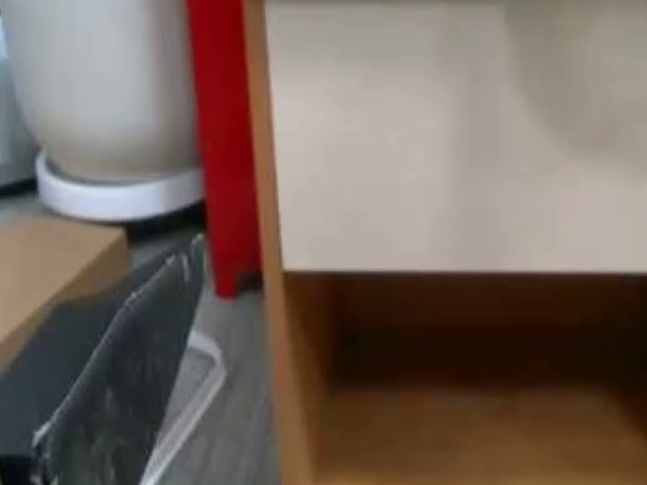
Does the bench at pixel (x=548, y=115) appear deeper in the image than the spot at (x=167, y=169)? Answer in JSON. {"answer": false}
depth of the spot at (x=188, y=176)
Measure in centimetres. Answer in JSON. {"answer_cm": 106.7}
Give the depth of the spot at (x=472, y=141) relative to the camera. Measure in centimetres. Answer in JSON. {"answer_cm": 35.9}
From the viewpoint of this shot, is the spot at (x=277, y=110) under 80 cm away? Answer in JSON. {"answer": true}
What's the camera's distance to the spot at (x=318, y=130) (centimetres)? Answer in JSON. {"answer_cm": 37.3}
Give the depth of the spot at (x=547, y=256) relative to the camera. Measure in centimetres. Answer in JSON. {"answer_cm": 37.6}
